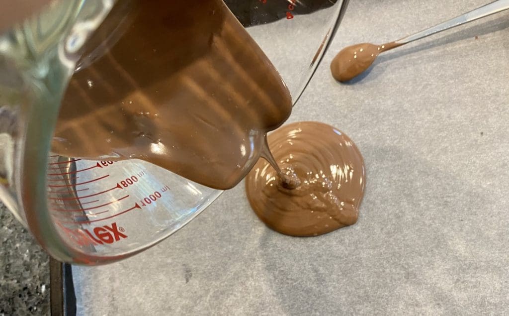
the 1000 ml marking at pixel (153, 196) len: 0.8in.
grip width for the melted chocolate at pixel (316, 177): 4.1in.
